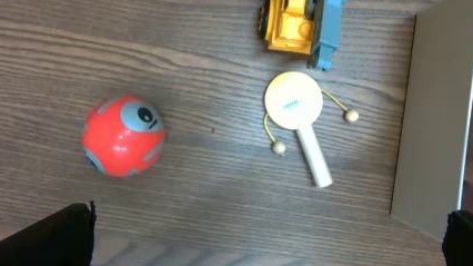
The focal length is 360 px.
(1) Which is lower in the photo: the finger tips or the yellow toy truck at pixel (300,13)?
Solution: the finger tips
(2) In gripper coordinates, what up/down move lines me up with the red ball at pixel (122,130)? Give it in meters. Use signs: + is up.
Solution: -0.059
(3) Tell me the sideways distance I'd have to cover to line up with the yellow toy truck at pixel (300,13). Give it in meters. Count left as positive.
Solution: -0.021
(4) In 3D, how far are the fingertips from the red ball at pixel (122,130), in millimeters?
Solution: 182
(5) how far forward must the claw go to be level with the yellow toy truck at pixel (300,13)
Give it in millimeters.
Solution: 199
